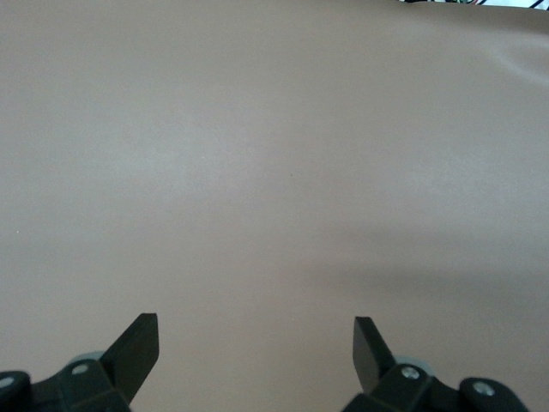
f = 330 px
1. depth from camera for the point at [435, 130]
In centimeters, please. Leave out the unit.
61
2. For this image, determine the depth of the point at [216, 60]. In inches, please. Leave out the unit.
24
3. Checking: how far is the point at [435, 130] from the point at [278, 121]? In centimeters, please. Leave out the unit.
29
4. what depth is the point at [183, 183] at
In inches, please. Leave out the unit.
25
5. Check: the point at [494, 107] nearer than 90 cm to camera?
Yep
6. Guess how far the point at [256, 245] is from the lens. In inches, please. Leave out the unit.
25
